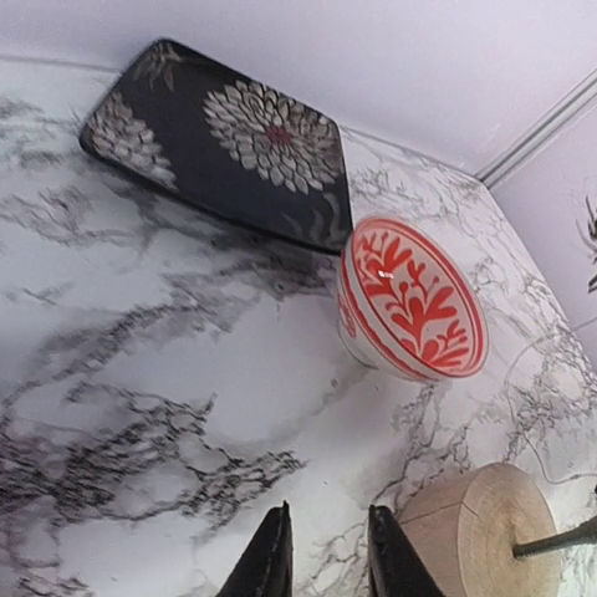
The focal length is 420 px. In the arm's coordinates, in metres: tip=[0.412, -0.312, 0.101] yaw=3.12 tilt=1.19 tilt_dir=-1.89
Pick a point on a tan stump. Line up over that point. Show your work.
Tan stump: pixel (463, 522)
Where the gripper would land: (201, 545)
Error right in the image: about 0.110 m
Error up in the image: about 0.012 m
Image right, in the arm's axes = (cos(yaw), sin(yaw)) = (cos(3.12), sin(3.12)) = (-1.000, 0.022)
Image up, in the arm's axes = (-sin(yaw), cos(yaw)) = (-0.022, -1.000)
Move = error right * image right + error up * image up = 0.110 * (-1.000, 0.022) + 0.012 * (-0.022, -1.000) = (-0.110, -0.010) m
Goal = tip + move = (0.412, -0.312) + (-0.110, -0.010) = (0.302, -0.322) m
Length of the move = sqrt((-0.110)^2 + (-0.010)^2) = 0.110 m
Lined up before moving (within 0.02 m)? 0.110 >= 0.02, so no
